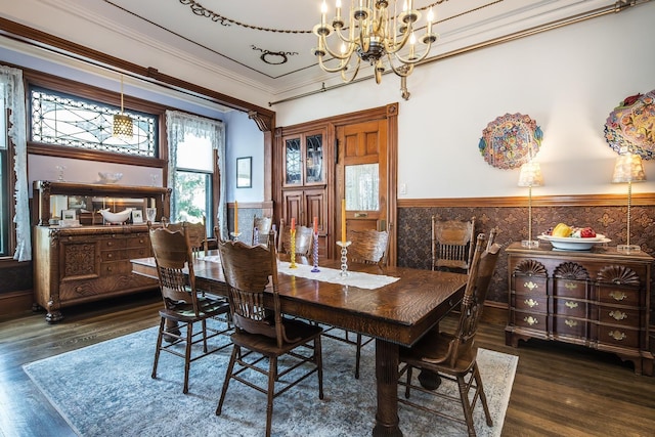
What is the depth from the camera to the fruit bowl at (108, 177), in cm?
428.1
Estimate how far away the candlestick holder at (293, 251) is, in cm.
241.0
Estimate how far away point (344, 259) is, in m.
2.158
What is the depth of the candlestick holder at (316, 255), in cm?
229.5
